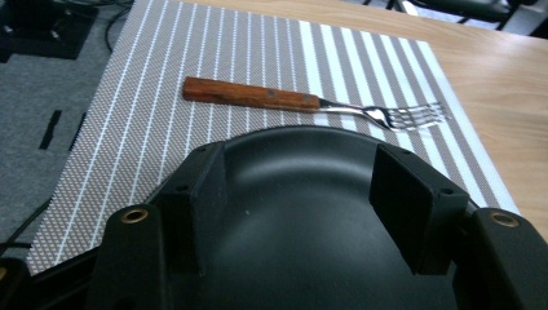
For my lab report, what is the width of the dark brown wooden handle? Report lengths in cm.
1.5 cm
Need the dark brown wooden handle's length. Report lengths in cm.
9.8 cm
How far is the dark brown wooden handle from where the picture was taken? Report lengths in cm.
19.4 cm
